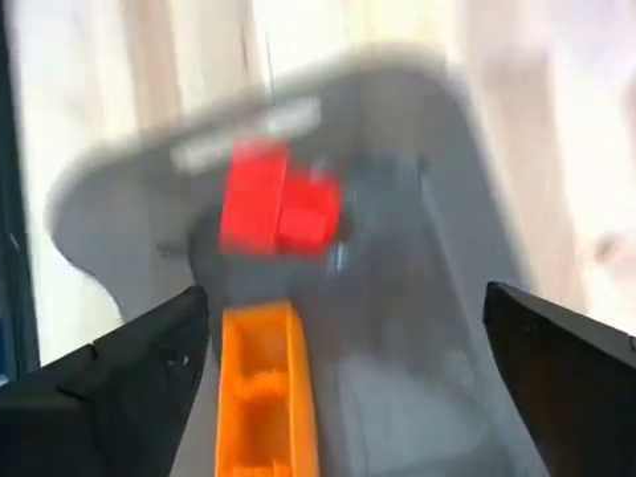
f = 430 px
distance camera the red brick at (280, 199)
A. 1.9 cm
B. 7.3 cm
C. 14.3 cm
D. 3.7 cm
C
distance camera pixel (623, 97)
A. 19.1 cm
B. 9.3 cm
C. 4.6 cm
A
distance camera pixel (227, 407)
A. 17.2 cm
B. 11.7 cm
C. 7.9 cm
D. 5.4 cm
A
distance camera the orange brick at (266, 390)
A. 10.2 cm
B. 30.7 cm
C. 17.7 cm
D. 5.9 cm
C
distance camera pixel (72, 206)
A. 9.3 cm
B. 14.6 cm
B
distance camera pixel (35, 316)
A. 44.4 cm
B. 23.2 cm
B
